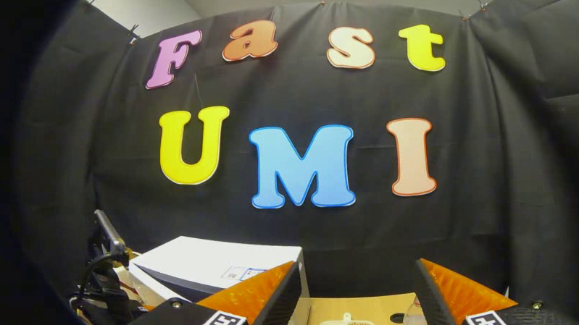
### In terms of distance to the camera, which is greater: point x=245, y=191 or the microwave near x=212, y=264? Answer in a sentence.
Ranking point x=245, y=191 and the microwave near x=212, y=264 by depth, the farther comes out as point x=245, y=191.

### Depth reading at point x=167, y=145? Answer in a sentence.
The camera sees point x=167, y=145 at a depth of 82.1 cm.

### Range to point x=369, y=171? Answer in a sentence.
The camera sees point x=369, y=171 at a depth of 72.1 cm.

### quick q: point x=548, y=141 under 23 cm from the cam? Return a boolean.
false

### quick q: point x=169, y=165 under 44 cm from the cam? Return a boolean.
false

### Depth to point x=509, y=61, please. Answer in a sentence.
Point x=509, y=61 has a depth from the camera of 43.9 cm.

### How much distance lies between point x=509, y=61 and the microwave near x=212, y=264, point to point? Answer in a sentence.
The straight-line distance between point x=509, y=61 and the microwave near x=212, y=264 is 112.0 cm.

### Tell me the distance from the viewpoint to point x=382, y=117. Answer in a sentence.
The distance from the camera to point x=382, y=117 is 72.5 cm.

